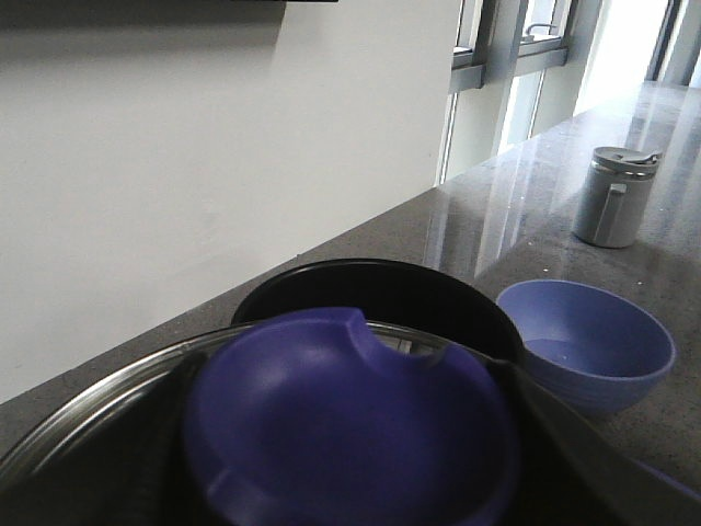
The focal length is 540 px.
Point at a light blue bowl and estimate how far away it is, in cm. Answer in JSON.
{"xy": [586, 341], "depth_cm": 53.1}
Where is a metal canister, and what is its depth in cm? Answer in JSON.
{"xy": [616, 197], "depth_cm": 72.0}
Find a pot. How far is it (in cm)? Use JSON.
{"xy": [372, 289], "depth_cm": 40.1}
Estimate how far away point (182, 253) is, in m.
0.517
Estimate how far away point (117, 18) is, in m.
0.393
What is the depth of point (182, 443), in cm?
8.3
